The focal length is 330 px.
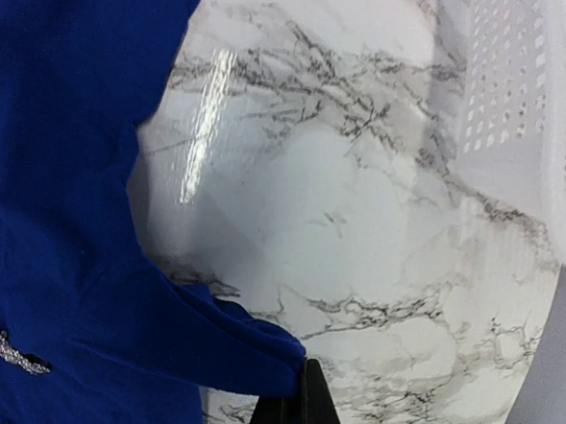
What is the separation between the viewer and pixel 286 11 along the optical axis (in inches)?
6.63

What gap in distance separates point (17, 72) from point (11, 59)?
11 millimetres

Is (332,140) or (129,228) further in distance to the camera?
(332,140)

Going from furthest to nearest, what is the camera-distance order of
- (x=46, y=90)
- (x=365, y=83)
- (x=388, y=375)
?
(x=388, y=375), (x=365, y=83), (x=46, y=90)

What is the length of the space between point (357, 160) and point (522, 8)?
0.421 ft

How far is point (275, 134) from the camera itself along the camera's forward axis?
174 mm

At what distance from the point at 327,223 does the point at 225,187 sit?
6.0 cm

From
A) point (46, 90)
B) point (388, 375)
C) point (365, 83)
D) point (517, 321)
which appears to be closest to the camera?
point (46, 90)

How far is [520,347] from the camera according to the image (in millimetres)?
235

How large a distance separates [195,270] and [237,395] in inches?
3.39

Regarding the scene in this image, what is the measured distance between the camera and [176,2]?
15.4 centimetres

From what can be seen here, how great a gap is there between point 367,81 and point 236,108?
79 mm

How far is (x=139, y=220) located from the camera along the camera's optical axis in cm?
16.4

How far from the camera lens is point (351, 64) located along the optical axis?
0.179 m

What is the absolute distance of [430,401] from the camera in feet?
0.710

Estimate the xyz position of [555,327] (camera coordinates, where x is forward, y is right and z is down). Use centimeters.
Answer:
(23.8, 27.2, 11.4)

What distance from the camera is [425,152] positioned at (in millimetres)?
193

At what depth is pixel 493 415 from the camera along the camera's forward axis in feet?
0.789

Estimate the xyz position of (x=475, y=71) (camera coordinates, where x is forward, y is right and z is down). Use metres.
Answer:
(0.174, 0.122, -0.089)

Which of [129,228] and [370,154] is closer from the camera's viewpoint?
[129,228]

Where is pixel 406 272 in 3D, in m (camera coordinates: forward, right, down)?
(0.198, 0.078, 0.038)

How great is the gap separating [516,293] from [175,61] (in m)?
0.301

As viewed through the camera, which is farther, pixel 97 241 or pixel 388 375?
pixel 388 375
